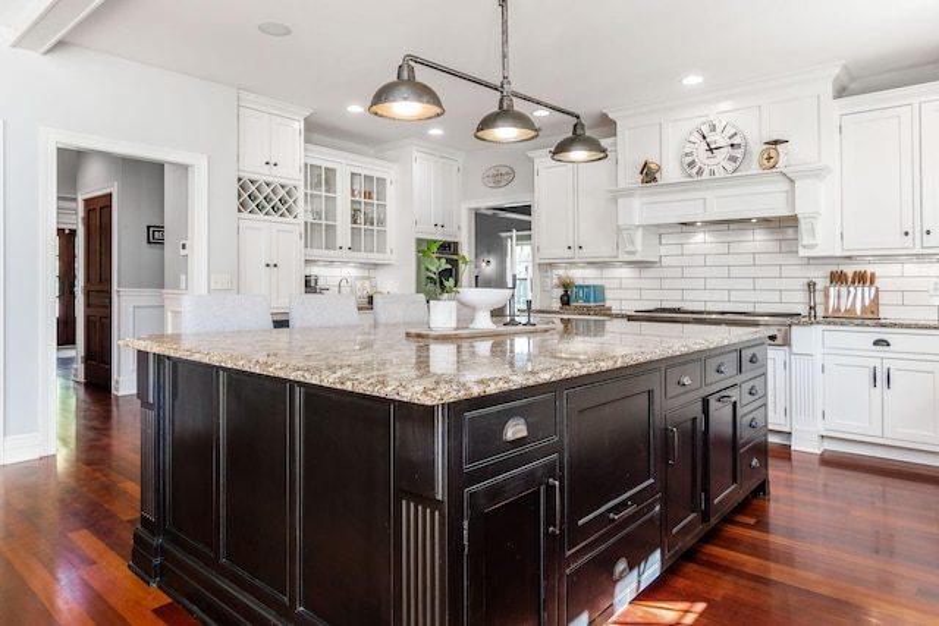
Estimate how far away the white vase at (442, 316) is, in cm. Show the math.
Endpoints: (442, 299), (442, 330)
True span: about 12.3 cm
Apparent span = 330 - 299 = 31 px
Focal length: about 610 px
Depth = focal length * true span / apparent span = 610 * 12.3 / 31 = 242.0 cm
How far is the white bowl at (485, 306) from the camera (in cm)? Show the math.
Endpoints: (456, 297), (511, 297)
True span: about 23.0 cm
Apparent span = 511 - 456 = 55 px
Depth = focal length * true span / apparent span = 610 * 23.0 / 55 = 255.1 cm
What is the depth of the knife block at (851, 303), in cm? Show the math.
Endpoints: (825, 301), (879, 301)
True span: about 37.5 cm
Apparent span = 879 - 825 = 54 px
Depth = focal length * true span / apparent span = 610 * 37.5 / 54 = 423.6 cm
